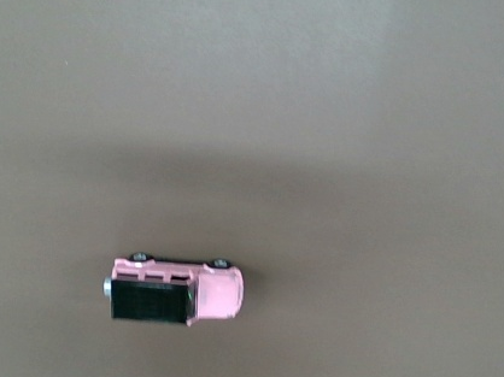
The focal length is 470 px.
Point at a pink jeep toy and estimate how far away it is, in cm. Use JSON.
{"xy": [151, 288], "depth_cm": 42.5}
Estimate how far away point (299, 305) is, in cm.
48.1
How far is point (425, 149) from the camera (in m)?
0.42
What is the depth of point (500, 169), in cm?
42.5
